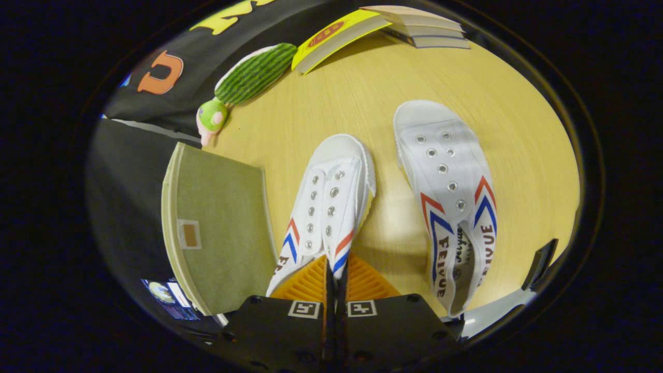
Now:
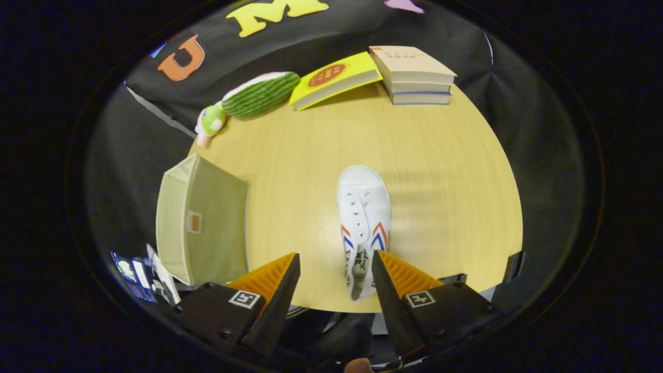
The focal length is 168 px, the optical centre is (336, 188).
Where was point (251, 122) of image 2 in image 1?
[255, 102]
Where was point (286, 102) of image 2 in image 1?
[289, 71]
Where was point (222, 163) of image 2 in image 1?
[230, 155]
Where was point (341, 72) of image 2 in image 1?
[342, 26]
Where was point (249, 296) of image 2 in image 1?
on the gripper
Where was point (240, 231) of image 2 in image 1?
[261, 233]
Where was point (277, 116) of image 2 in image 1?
[282, 86]
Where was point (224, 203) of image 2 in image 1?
[230, 199]
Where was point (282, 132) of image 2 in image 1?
[292, 98]
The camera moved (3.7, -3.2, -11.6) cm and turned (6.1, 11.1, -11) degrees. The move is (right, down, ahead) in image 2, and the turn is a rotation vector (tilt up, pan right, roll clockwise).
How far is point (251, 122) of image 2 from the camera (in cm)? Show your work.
In image 1: (255, 102)
Lens distortion: too large to triangulate
Depth by eye ≈ 49.3 cm
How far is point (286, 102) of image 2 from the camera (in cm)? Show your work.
In image 1: (289, 71)
Lens distortion: too large to triangulate
Depth by eye ≈ 48.0 cm
